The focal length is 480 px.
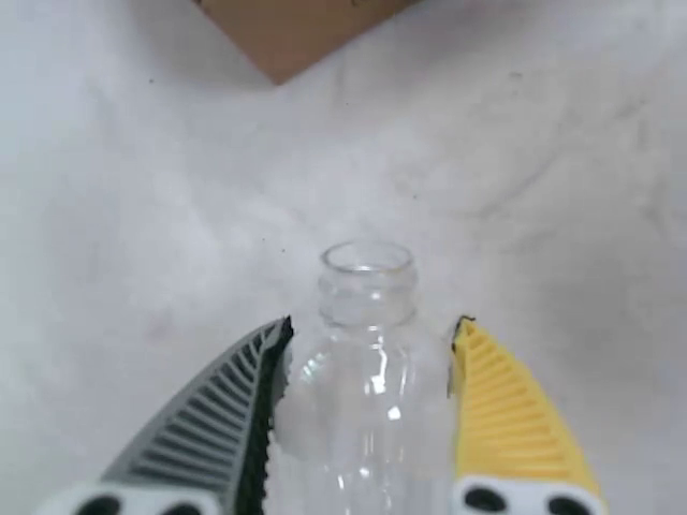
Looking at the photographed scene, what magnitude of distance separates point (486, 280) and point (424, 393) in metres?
0.04

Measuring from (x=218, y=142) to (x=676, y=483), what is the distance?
0.582 ft

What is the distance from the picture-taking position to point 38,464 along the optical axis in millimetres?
177

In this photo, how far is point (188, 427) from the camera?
0.293ft

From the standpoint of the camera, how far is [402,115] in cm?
15.7

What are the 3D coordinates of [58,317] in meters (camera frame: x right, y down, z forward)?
(-0.104, 0.021, 0.177)

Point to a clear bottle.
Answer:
(367, 366)

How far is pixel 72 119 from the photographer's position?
0.589 ft

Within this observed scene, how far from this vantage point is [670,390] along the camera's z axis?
0.14 metres

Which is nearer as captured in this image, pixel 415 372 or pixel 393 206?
pixel 415 372

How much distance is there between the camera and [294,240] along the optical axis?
16.2cm

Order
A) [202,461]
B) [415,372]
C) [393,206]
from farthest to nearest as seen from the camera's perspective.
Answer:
[393,206]
[415,372]
[202,461]

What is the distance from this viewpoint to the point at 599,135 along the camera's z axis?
0.479 ft

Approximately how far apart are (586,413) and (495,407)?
0.210 ft

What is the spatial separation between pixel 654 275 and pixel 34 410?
21.3cm

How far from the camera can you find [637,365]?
0.14 m

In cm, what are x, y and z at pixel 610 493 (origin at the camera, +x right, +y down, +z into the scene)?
(7.7, 6.9, 14.2)

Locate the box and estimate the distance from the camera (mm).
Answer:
[301,32], 145 mm

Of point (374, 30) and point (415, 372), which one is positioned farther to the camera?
point (374, 30)
